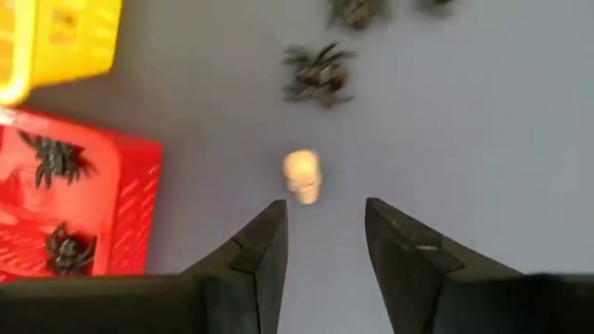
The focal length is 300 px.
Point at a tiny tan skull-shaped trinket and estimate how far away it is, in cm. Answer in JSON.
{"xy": [302, 161], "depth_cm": 13.5}
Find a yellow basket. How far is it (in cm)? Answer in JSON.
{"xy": [58, 32], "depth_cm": 9.3}
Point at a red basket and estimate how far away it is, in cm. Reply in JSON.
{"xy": [116, 204], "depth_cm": 9.5}
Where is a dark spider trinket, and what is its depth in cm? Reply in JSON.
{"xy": [71, 258], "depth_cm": 15.3}
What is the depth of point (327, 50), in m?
0.13
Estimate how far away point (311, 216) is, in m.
0.15
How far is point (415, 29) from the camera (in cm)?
13.0
